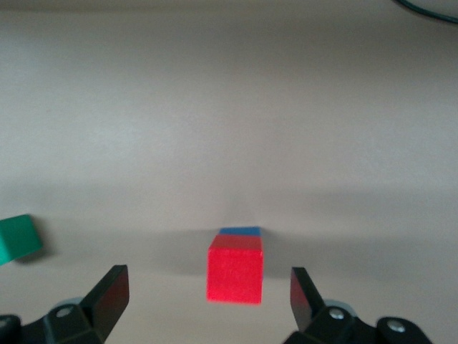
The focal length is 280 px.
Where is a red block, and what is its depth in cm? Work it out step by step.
Position in the image: (235, 271)
Endpoints: (207, 267), (261, 270)
Span in the image = √((261 − 207)² + (270 − 267)²) = 54 px
True span ≈ 5.0 cm
Distance from the camera = focal length × true span ÷ span in the image = 280 × 5.0 ÷ 54 = 25.9 cm
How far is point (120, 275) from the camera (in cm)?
13.9
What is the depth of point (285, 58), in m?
0.330
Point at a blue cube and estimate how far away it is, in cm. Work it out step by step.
Position in the image: (240, 231)
Endpoints: (219, 231), (260, 231)
Span in the image = 260 − 219 = 41 px
True span ≈ 4.8 cm
Distance from the camera = focal length × true span ÷ span in the image = 280 × 4.8 ÷ 41 = 32.8 cm
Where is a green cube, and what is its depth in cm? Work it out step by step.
Position in the image: (17, 239)
Endpoints: (8, 218), (22, 257)
Span in the image = √((22 − 8)² + (257 − 218)²) = 41 px
True span ≈ 5.1 cm
Distance from the camera = focal length × true span ÷ span in the image = 280 × 5.1 ÷ 41 = 34.8 cm
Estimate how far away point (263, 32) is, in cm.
33.1
